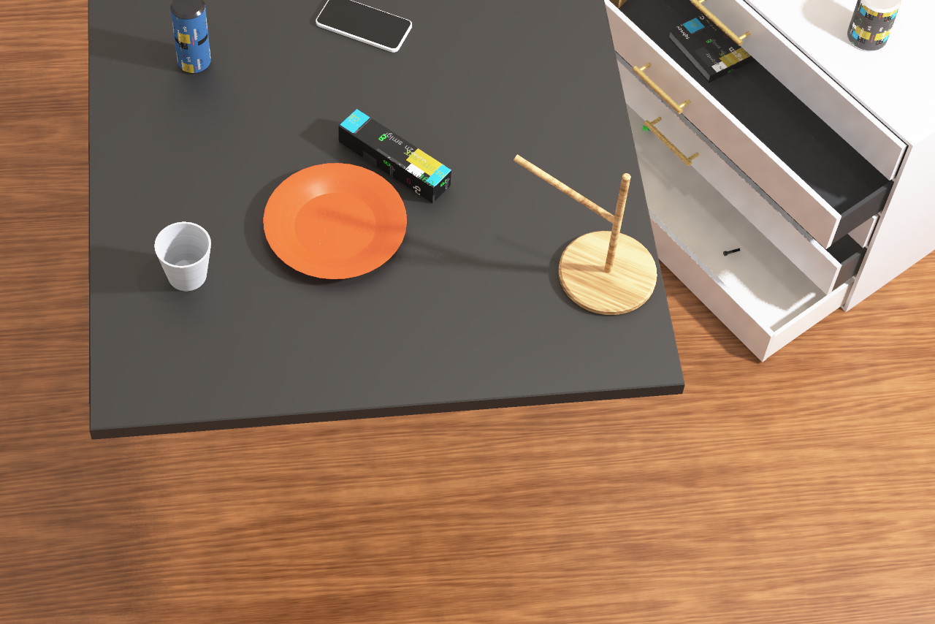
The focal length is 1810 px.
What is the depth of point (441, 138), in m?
2.817
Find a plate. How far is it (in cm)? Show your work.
Pixel: (334, 221)
Edge pixels: (264, 221), (406, 221)
Size in the image = 406 - 264 = 142 px
True size: about 21.2 cm
Depth = focal length * true size / size in the image = 1810 * 21.2 / 142 = 270.2 cm
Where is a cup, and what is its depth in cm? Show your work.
Pixel: (184, 254)
Edge pixels: (182, 222), (182, 290)
Size in the image = 290 - 222 = 68 px
True size: about 9.8 cm
Depth = focal length * true size / size in the image = 1810 * 9.8 / 68 = 260.9 cm
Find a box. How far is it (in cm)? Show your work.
Pixel: (394, 156)
Edge pixels: (342, 122), (445, 189)
Size in the image = sqrt((445 - 342)^2 + (189 - 122)^2) = 123 px
True size: about 19.3 cm
Depth = focal length * true size / size in the image = 1810 * 19.3 / 123 = 284.0 cm
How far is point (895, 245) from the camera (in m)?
3.523
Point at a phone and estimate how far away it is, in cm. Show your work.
Pixel: (364, 24)
Edge pixels: (322, 8), (404, 37)
Size in the image = sqrt((404 - 322)^2 + (37 - 8)^2) = 87 px
True size: about 14.6 cm
Depth = focal length * true size / size in the image = 1810 * 14.6 / 87 = 303.7 cm
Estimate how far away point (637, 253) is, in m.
2.697
